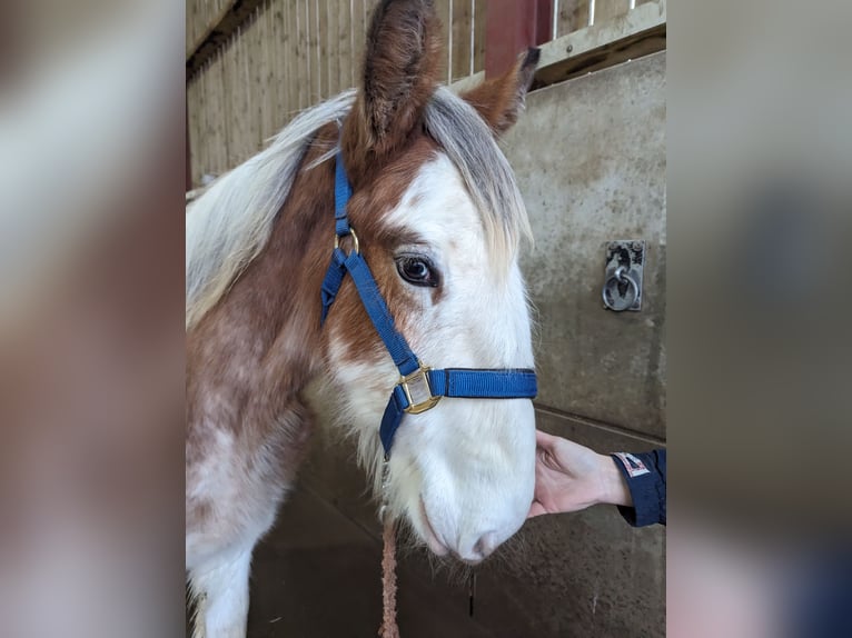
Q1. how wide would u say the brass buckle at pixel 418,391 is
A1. approx. 5 centimeters

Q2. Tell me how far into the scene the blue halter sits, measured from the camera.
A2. approx. 65 centimeters

